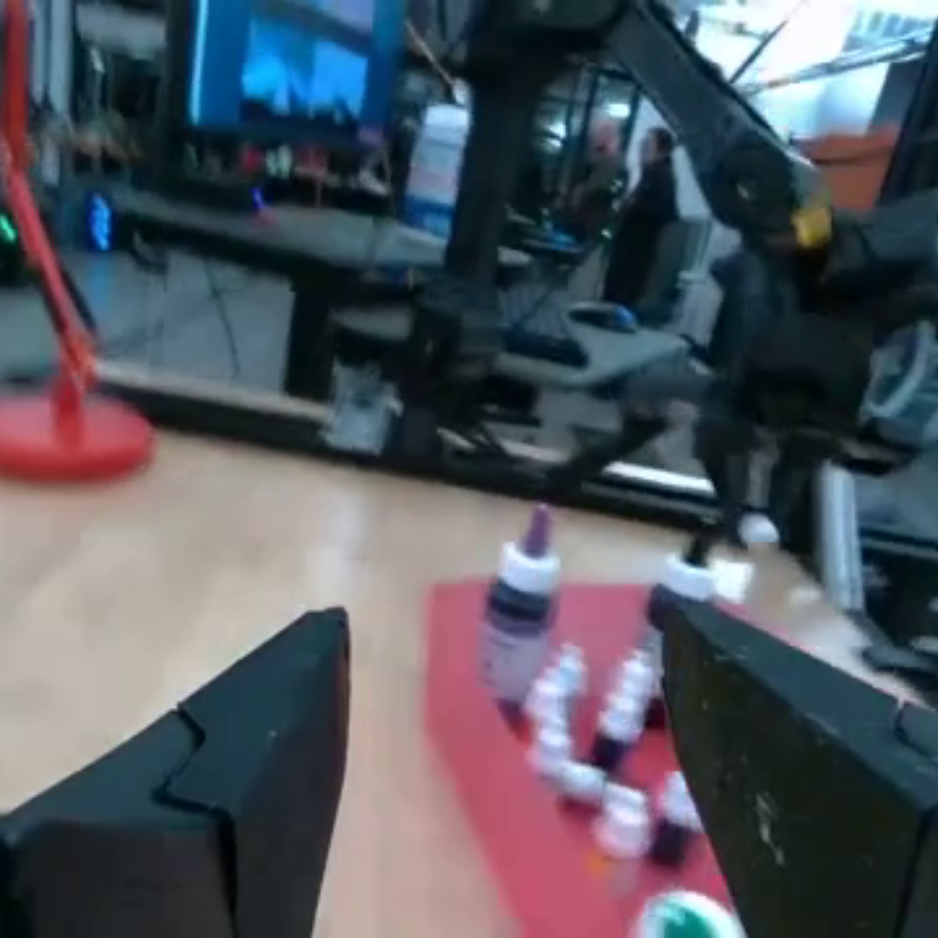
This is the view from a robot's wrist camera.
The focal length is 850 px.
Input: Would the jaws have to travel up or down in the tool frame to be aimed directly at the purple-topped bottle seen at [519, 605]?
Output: down
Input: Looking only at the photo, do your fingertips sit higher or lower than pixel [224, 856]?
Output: higher
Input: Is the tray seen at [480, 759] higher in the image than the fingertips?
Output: no
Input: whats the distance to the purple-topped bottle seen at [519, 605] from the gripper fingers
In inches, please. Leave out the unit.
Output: 12.3
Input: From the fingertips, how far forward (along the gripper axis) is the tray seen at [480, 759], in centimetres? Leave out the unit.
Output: 20.9
